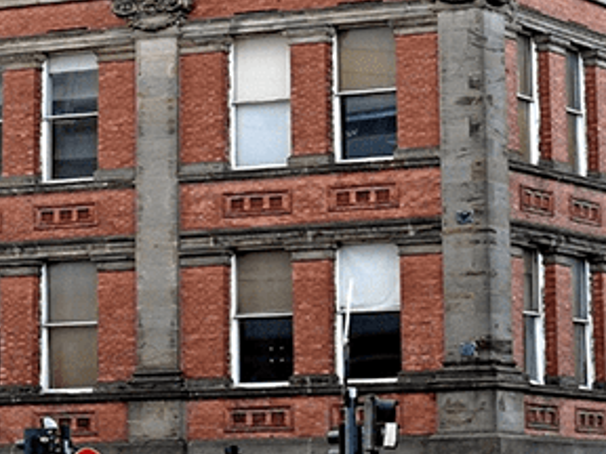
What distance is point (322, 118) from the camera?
43119 millimetres

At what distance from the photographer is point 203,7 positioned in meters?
44.3

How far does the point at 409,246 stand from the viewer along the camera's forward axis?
42209mm

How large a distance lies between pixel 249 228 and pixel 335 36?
4.04 metres

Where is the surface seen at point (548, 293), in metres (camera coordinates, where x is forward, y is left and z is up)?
(43.87, -4.78, -1.29)

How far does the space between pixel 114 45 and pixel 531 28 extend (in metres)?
8.28

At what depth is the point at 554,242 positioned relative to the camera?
144 ft

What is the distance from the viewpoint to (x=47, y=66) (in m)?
45.6

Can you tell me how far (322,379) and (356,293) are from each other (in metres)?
1.75

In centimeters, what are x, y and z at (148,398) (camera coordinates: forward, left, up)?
(4369, 299, -331)

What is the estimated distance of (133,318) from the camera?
44.1 m

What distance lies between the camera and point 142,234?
4399 cm

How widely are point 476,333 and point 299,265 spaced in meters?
3.84

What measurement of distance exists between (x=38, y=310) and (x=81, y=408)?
221 centimetres

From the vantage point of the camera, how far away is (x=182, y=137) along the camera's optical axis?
4415cm

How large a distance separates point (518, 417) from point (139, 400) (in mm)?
7423

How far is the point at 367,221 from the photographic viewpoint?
42.5 m

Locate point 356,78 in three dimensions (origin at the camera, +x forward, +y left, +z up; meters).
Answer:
(43.12, -1.03, 2.85)
